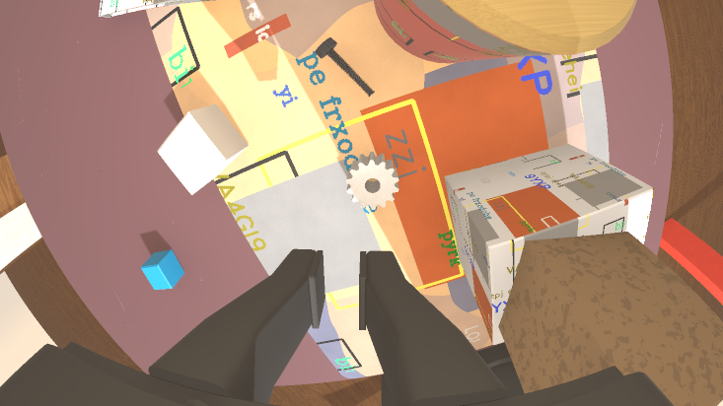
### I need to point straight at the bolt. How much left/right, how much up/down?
1 centimetre left, 9 centimetres up

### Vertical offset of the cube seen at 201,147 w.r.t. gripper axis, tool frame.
4 centimetres up

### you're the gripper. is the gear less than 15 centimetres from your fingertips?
Yep

